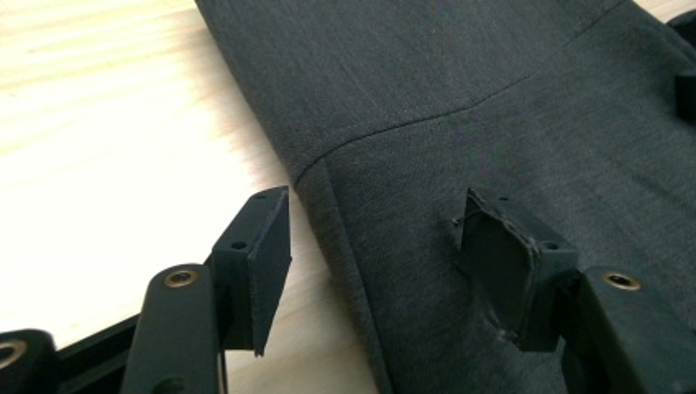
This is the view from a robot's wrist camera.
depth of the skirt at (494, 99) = 16 centimeters.
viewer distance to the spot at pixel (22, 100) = 15 centimeters.
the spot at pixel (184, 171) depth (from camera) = 14 centimeters.
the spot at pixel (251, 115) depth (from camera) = 16 centimeters.
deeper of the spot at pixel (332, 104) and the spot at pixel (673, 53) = The spot at pixel (673, 53).
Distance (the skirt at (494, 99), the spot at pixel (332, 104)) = 8 centimeters.
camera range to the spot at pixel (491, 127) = 15 centimeters.
